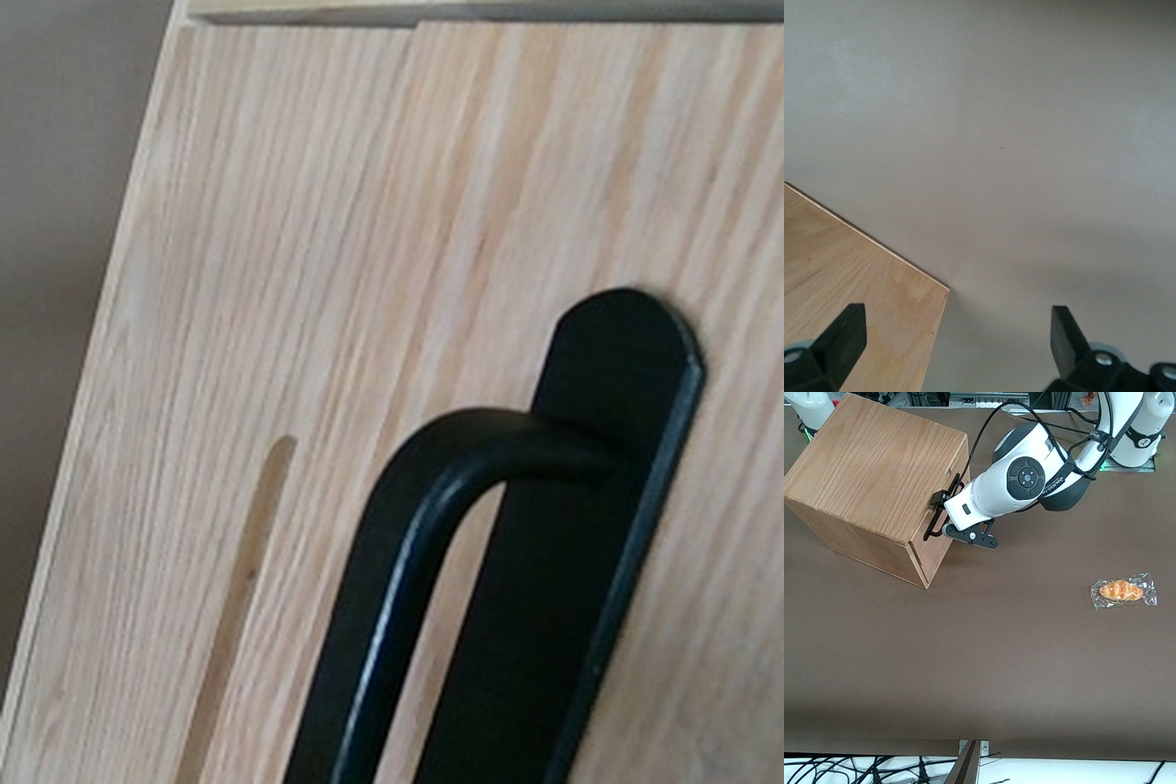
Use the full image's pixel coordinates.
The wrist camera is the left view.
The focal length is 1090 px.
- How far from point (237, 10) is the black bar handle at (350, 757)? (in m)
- The vector from the black bar handle at (350, 757) to point (237, 10) has a length of 0.230 m.
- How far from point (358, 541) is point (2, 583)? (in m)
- The vector from point (2, 583) to point (358, 541) has a length of 0.276 m.
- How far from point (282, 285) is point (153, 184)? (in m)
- The vector from point (153, 184) to point (282, 285) has a length of 0.108 m.
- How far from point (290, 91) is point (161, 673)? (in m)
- The vector from point (161, 673) to point (290, 91) has a length of 0.153 m.
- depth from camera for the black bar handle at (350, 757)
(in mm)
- The black bar handle at (350, 757) lies at roughly 139 mm from the camera.
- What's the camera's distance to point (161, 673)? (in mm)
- The depth of point (161, 673) is 283 mm.
